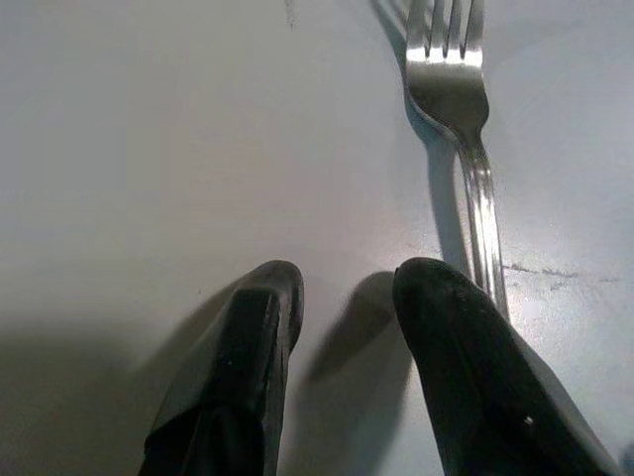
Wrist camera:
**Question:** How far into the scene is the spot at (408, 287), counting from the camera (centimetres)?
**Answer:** about 8.9 cm

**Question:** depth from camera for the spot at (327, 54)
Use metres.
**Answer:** about 0.135 m

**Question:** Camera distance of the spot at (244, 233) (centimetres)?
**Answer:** about 11.4 cm

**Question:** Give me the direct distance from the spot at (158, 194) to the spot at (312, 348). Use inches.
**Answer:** about 2.4 in

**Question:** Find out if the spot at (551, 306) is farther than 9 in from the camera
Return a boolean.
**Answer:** false

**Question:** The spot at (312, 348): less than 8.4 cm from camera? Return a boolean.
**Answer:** false

